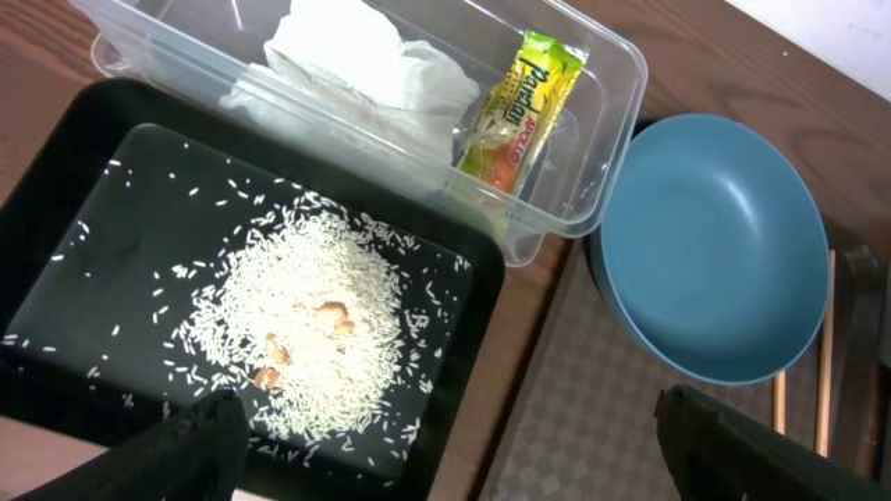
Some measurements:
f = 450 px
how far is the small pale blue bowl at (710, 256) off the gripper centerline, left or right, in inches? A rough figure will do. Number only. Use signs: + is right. 9
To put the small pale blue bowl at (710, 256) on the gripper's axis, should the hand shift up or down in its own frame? down
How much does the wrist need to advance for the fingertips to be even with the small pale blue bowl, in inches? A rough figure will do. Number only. 11
